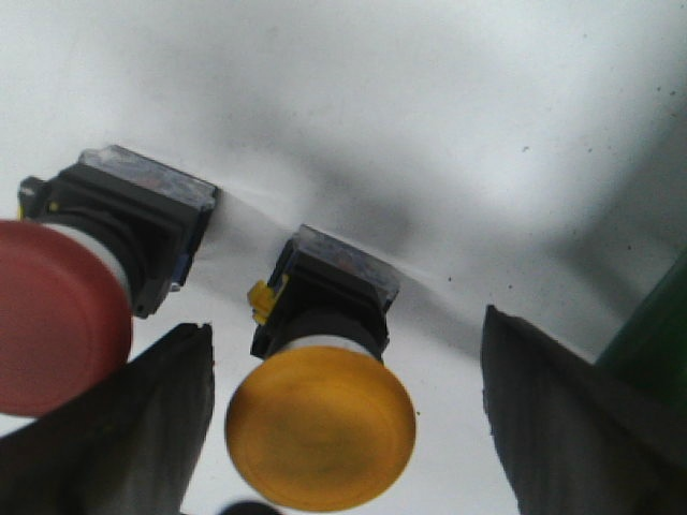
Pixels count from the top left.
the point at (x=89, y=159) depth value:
14.1 centimeters
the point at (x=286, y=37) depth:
15.1 centimeters
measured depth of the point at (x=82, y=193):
12.5 centimeters
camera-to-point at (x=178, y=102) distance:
15.7 centimeters
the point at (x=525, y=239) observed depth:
17.3 centimeters
